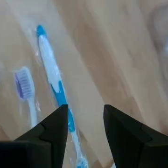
In the left-right direction, the blue toothbrush at [53, 80] is displaced from the claw by 1 inch to the left.
The forward offset of the blue toothbrush at [53, 80] from the gripper's fingertips along the gripper's pointing direction is 2 inches.
